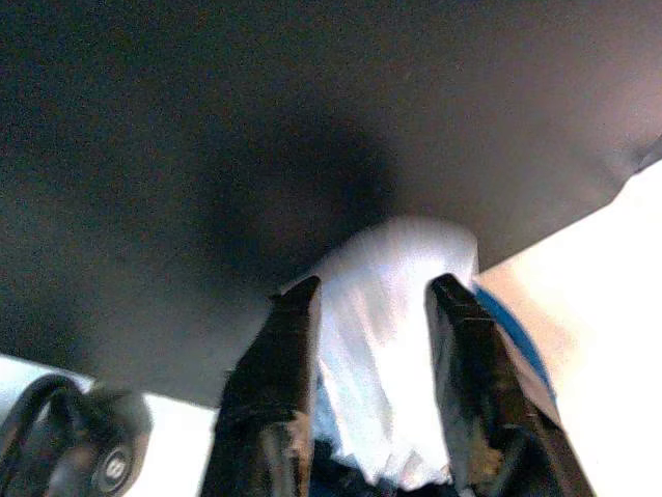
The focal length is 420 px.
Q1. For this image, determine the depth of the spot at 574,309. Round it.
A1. About 64 cm.

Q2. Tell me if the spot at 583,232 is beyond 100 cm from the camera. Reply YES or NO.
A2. NO.

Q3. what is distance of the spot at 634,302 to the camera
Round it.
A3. About 63 cm.

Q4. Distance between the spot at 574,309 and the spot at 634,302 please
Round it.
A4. About 9 cm.

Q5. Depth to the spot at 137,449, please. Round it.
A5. About 66 cm.

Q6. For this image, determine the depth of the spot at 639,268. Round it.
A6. About 65 cm.

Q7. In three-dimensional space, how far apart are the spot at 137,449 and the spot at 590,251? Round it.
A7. About 78 cm.

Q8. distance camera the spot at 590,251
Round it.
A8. About 67 cm.

